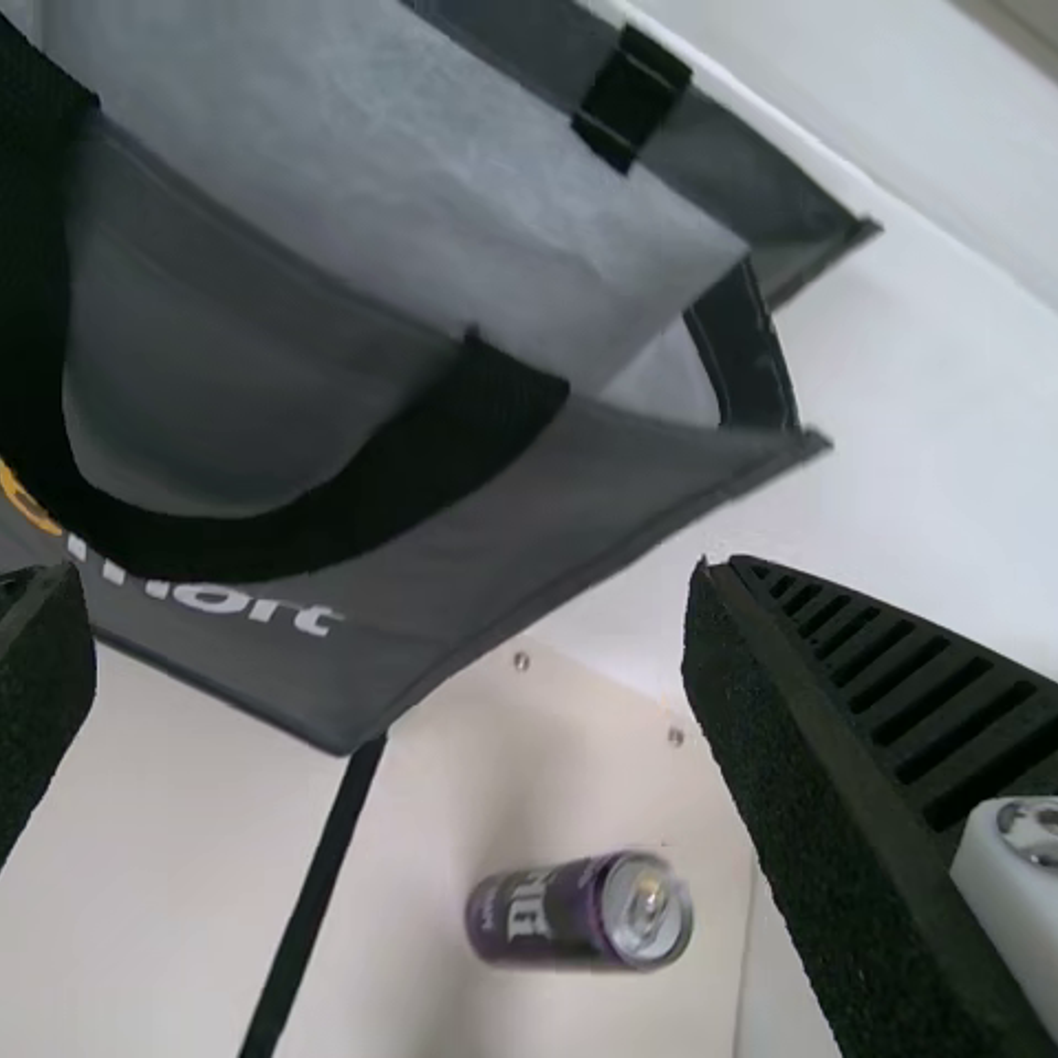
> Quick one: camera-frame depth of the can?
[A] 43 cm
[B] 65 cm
A
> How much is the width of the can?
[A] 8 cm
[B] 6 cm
B
